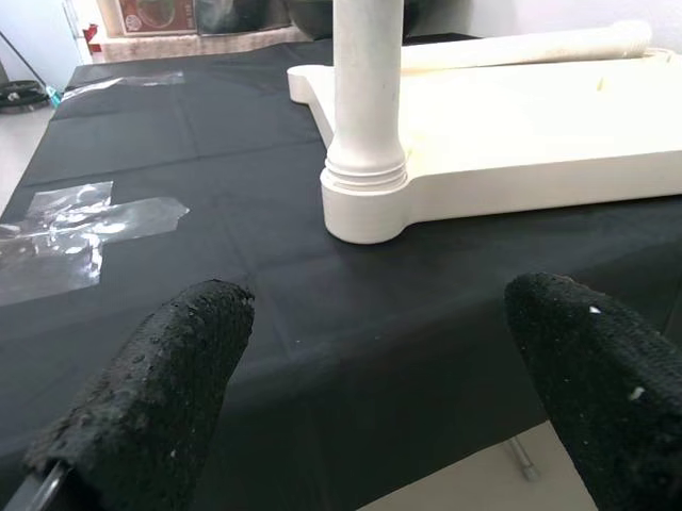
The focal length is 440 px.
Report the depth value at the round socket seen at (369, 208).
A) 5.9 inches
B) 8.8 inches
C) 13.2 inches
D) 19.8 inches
B
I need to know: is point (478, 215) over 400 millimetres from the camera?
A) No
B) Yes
A
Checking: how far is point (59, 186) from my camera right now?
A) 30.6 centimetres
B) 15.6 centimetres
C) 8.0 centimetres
A
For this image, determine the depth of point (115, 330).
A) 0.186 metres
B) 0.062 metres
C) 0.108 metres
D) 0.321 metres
A
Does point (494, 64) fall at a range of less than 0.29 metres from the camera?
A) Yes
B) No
B
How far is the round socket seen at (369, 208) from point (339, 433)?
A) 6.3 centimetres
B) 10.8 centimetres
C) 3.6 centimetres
B
